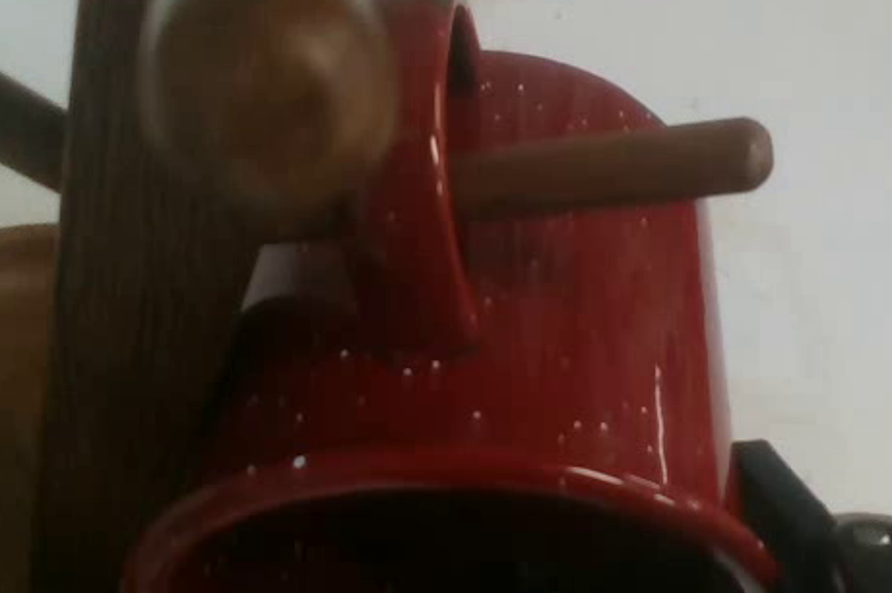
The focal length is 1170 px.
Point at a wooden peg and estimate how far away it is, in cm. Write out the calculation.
Position in the image: (619, 169)
Edges: (452, 189), (772, 152)
Size in pixels = √((772 - 452)² + (189 - 152)²) = 322 px
Physical size ≈ 3.8 cm
Distance = focal length × physical size / size in pixels = 1170 × 3.8 / 322 = 13.8 cm
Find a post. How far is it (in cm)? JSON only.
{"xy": [134, 353], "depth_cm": 15.9}
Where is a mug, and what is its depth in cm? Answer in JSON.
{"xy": [549, 353], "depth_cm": 14.1}
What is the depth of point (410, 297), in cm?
13.7
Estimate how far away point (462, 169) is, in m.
0.139
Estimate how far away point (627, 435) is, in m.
0.137
